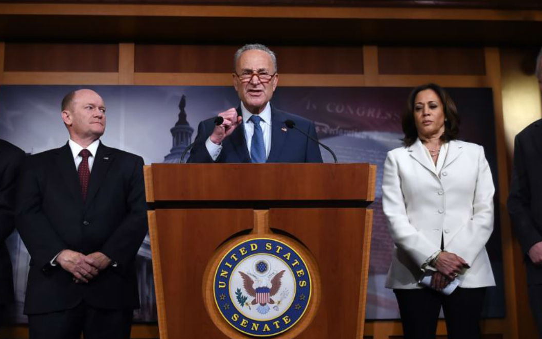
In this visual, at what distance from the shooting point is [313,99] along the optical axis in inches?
161

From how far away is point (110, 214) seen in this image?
2.74m

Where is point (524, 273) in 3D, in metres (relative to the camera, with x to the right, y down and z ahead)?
(1.58, 0.65, 4.03)

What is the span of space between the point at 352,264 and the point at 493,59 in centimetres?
300

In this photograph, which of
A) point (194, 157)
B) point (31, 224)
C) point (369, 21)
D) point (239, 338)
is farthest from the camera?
point (369, 21)

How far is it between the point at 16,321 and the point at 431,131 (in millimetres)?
2616

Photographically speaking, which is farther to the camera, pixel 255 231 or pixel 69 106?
pixel 69 106

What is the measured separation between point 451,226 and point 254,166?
1295mm

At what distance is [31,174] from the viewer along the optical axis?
2794 millimetres

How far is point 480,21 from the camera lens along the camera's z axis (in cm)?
392

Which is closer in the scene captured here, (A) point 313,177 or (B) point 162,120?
(A) point 313,177

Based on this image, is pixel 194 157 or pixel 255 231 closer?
pixel 255 231

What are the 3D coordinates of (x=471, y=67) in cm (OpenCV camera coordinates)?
(134, -68, 428)

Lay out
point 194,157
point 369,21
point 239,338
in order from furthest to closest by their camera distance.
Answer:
point 369,21 > point 194,157 > point 239,338

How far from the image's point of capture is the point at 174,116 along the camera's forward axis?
402 cm

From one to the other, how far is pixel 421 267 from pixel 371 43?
2055 millimetres

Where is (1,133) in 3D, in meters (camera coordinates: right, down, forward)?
(-1.67, -0.22, 3.94)

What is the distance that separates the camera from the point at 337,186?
176cm

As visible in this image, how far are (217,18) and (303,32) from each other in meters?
0.57

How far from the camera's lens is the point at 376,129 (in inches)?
161

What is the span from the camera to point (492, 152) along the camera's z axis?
414 cm

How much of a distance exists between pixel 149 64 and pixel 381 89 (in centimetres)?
151

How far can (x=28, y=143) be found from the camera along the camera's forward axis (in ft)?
12.9
